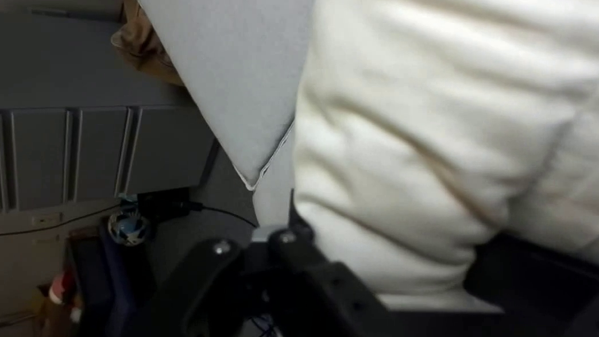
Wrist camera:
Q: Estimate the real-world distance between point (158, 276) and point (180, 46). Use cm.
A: 180.2 centimeters.
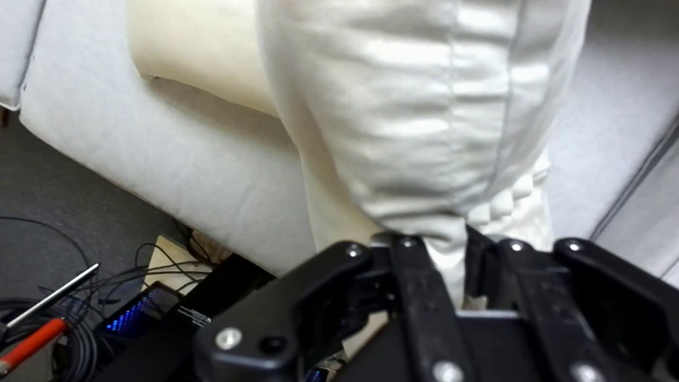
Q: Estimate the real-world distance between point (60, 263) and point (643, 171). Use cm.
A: 159.7 centimeters.
